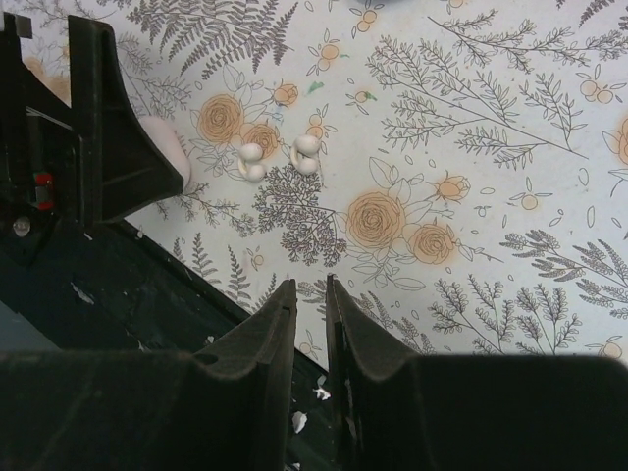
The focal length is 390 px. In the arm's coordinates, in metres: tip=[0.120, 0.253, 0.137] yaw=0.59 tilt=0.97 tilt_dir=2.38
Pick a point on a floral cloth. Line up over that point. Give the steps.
Floral cloth: at (463, 206)
Where the gripper would land: (366, 279)
Error right in the image ≈ 0.063 m
Error up in the image ≈ 0.048 m
Image right, in the arm's axes = (cos(yaw), sin(yaw)) = (cos(0.59), sin(0.59)) = (0.831, 0.556)
Image up, in the arm's axes = (-sin(yaw), cos(yaw)) = (-0.556, 0.831)
Move = error right × image right + error up × image up = 0.063 × (0.831, 0.556) + 0.048 × (-0.556, 0.831) = (0.026, 0.075) m
Goal = tip + move = (0.120, 0.253) + (0.026, 0.075) = (0.146, 0.328) m
Length of the move = √(0.026² + 0.075²) = 0.079 m
Lined up already (within 0.02 m)? 0.079 ≥ 0.02, so no
